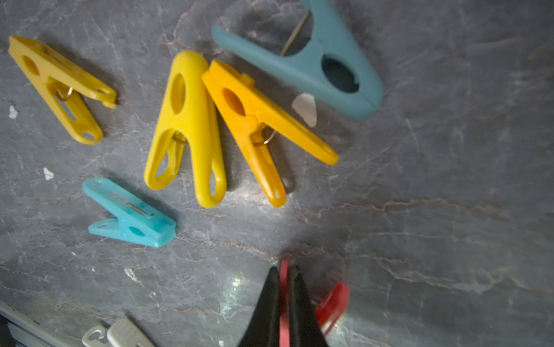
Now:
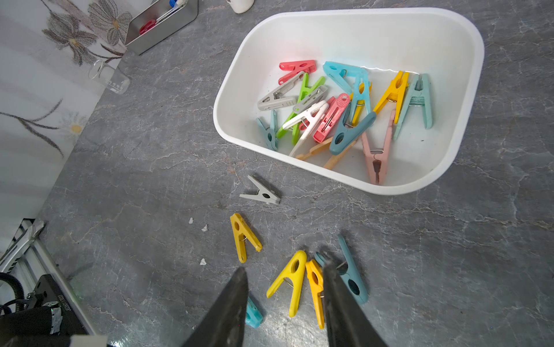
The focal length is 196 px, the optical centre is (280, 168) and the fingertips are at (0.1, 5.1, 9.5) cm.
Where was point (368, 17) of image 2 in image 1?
out of view
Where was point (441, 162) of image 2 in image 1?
out of view
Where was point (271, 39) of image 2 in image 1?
out of view
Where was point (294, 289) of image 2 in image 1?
[193, 150]
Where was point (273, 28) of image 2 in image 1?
out of view
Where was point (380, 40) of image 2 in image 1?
out of view
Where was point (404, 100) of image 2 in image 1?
out of view
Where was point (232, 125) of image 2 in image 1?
out of view
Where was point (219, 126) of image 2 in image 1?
out of view
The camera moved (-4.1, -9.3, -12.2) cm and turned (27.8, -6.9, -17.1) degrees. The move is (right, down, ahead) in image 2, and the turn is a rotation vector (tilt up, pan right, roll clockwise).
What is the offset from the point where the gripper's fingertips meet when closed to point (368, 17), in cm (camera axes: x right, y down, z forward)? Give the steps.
Match in image 1: out of view, so can't triangulate
Depth: about 19.8 cm
Right of the camera: about 8.9 cm
Down from the camera: about -14.2 cm
From the fingertips = (right, down, depth) - fingertips = (8.9, -14.2, 19.8) - (0.1, 5.1, 9.5) = (8.8, -19.3, 10.3) cm
If I closed now, would that point be between the fingertips? no
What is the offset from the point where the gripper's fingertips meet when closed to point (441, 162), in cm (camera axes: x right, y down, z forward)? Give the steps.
Match in image 1: out of view, so can't triangulate
Depth: about 13.9 cm
Right of the camera = (x - centre x) * depth / focal length = (441 - 280) * 13.9 / 196 = 11.4 cm
Down from the camera = (y - centre y) * depth / focal length = (162 - 168) * 13.9 / 196 = -0.4 cm
From the fingertips = (right, down, depth) - fingertips = (11.4, -0.4, 13.9) - (0.1, 5.1, 9.5) = (11.3, -5.5, 4.4) cm
If I closed now, would that point be between the fingertips? no
